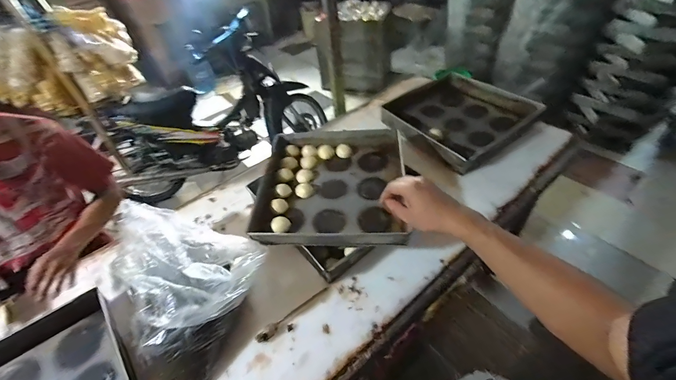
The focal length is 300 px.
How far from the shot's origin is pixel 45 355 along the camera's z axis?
0.678m

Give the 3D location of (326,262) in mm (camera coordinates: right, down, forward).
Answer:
(-31, 191, 804)

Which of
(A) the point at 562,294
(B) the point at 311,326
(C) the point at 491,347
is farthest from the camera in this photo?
(C) the point at 491,347

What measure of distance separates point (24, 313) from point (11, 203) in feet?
1.006

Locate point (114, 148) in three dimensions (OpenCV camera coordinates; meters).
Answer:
(-1.430, -0.263, 1.943)

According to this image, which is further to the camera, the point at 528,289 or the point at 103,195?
the point at 103,195

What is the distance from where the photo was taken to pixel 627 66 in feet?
6.581

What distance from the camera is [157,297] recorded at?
632 millimetres

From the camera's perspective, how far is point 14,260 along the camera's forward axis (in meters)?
0.820

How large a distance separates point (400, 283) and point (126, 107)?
201.7 centimetres

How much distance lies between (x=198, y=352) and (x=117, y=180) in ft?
6.346

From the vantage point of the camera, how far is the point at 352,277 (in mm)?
766

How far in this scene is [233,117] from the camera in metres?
2.219

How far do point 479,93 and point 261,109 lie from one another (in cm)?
152.4

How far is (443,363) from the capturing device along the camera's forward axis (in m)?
1.432

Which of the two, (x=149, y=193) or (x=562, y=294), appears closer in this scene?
(x=562, y=294)

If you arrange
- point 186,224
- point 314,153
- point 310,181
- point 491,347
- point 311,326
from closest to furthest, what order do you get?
point 311,326, point 186,224, point 310,181, point 314,153, point 491,347

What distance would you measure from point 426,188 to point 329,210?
412mm

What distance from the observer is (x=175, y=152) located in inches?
86.58

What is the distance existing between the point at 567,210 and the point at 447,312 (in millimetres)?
1132

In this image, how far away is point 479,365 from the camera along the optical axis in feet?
4.708

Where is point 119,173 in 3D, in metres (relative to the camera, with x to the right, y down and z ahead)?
(-1.474, -0.114, 2.044)
